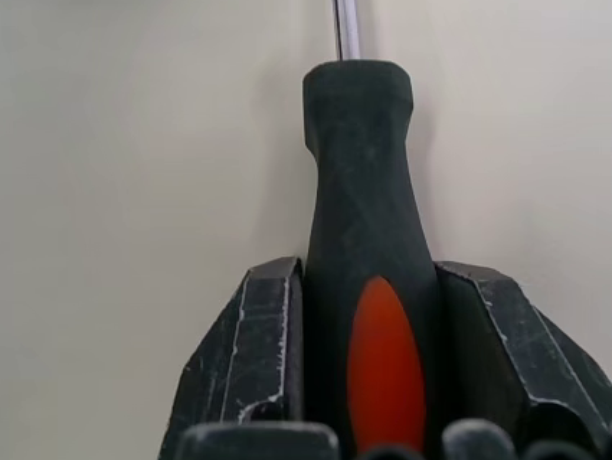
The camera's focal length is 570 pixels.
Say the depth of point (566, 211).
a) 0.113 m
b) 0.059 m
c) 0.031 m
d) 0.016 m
a)
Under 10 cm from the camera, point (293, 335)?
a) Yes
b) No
a)
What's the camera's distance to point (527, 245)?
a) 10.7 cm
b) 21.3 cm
a)
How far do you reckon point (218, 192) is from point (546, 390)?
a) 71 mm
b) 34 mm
a)
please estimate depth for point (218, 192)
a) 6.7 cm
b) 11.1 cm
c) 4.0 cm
b)
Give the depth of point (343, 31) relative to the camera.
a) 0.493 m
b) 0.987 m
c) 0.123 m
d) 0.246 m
c)
